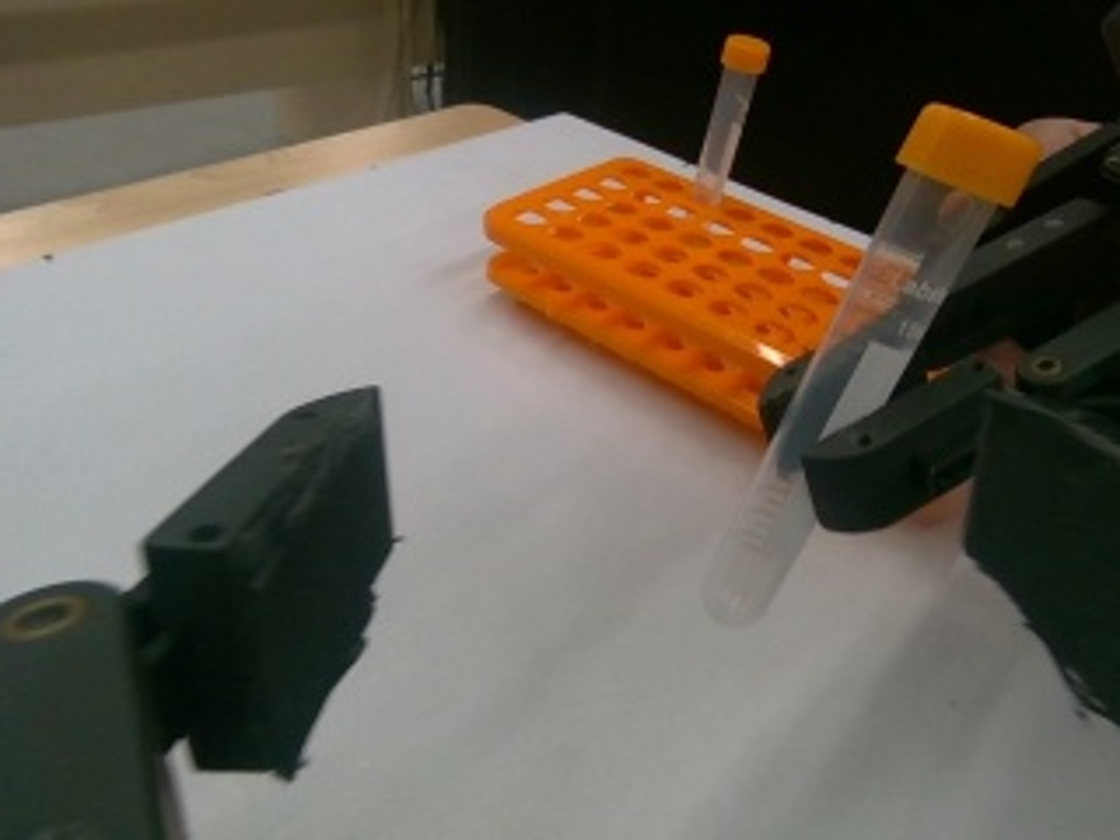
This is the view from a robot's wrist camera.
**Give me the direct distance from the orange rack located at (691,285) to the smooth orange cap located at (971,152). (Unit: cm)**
21.8

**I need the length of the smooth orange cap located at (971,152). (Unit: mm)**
20

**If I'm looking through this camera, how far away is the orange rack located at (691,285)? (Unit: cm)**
33.9

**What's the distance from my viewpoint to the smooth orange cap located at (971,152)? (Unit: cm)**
12.3

